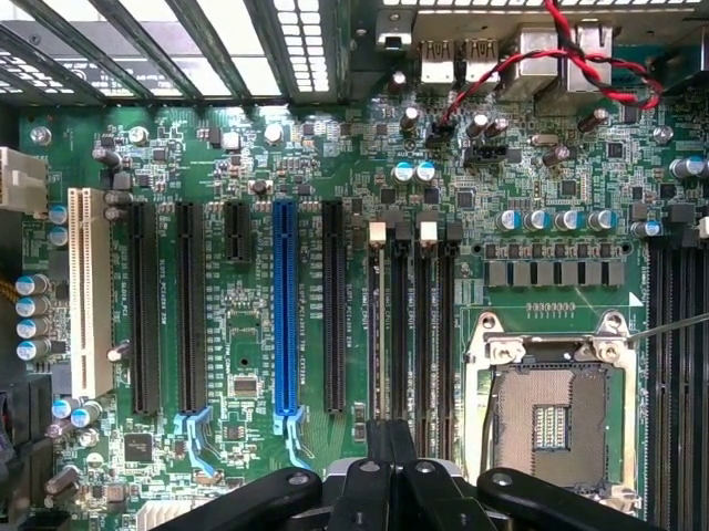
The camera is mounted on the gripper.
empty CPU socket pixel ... (551, 425)
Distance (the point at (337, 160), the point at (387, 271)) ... 5.3 cm.
